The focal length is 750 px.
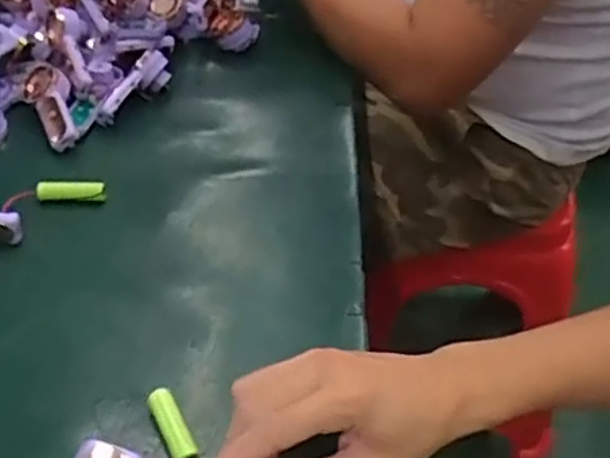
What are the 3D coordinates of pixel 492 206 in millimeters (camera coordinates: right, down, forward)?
(221, -26, 878)

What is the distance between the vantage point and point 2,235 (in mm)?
541

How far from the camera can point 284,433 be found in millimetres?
370

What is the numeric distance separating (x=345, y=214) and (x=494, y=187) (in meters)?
0.34

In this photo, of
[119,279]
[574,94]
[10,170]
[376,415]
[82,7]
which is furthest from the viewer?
[574,94]

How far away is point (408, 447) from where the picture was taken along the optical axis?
1.286ft

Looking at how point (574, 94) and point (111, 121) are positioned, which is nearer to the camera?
point (111, 121)

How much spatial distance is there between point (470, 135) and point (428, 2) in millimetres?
214

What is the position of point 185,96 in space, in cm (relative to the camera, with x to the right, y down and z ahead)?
(-11.3, -12.5, 71.4)

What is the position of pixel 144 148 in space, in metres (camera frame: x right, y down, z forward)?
(-0.139, -0.069, 0.652)

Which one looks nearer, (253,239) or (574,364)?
(574,364)

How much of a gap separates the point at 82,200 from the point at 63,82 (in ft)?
0.46

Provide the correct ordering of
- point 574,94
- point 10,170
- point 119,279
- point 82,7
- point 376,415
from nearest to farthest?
1. point 376,415
2. point 119,279
3. point 10,170
4. point 82,7
5. point 574,94

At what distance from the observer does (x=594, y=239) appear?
1678 millimetres

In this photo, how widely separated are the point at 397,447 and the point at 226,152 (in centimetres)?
34.9

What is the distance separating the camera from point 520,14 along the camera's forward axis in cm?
64.8

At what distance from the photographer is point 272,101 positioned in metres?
0.71

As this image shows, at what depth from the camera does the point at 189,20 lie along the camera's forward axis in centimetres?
74.8

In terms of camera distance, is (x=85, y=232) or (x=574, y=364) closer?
(x=574, y=364)

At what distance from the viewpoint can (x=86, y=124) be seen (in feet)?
2.10

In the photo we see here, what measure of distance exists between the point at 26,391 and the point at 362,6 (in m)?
0.46

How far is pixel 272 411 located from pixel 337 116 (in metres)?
0.37

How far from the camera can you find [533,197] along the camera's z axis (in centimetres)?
88.9
